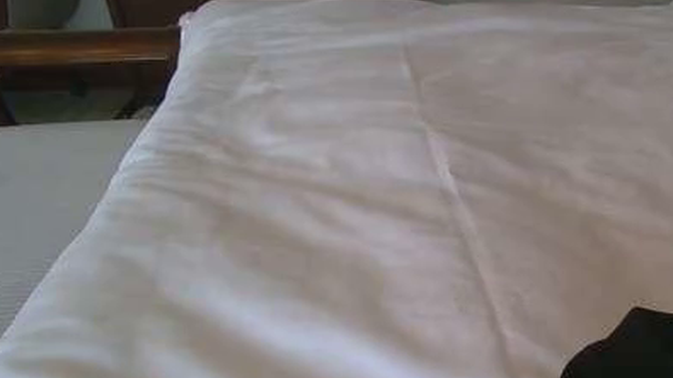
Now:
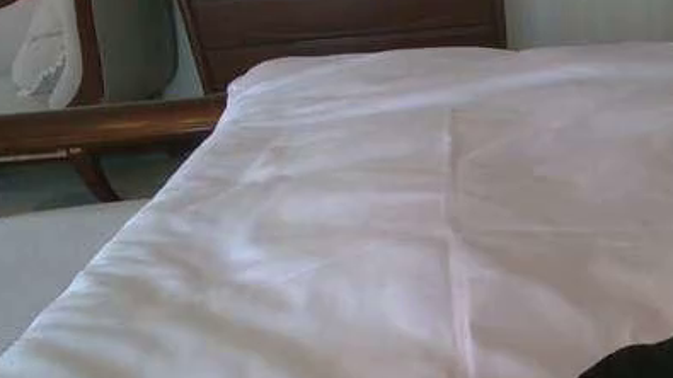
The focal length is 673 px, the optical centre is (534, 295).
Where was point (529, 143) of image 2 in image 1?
[472, 75]
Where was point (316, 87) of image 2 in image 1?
[277, 24]
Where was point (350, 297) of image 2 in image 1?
[363, 163]
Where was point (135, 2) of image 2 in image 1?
out of view
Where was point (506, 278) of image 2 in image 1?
[471, 153]
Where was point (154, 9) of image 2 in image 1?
out of view
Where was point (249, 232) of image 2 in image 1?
[265, 127]
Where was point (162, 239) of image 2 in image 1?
[193, 131]
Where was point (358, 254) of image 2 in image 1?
[361, 139]
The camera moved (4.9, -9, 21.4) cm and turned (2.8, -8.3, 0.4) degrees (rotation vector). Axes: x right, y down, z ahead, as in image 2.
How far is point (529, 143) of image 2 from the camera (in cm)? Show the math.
Same point in image 1: (472, 75)
Lens distortion: small
With the camera's turn undone = (472, 75) rotated by (-2.8, 8.3, -0.4) degrees = (569, 112)
Shift in x = 569 - 529 = 40 px
Pixels from centre = 569 - 534 = 35 px
Depth = (focal length · move right - pixels from centre · move ahead) / shift = (673 · 4.9 - 35 · 21.4) / 40 = (3297.7 - 749) / 40 = 2548.7 / 40 = 63.7 cm
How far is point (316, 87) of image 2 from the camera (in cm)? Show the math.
Same point in image 1: (277, 24)
Lens distortion: small
With the camera's turn undone = (277, 24) rotated by (-2.8, 8.3, -0.4) degrees = (385, 73)
Shift in x = 385 - 316 = 69 px
Pixels from centre = 385 - 534 = -149 px
Depth = (focal length · move right - pixels from centre · move ahead) / shift = (673 · 4.9 - (-149) · 21.4) / 69 = (3297.7 - (-3188.6)) / 69 = 6486.3 / 69 = 94.0 cm
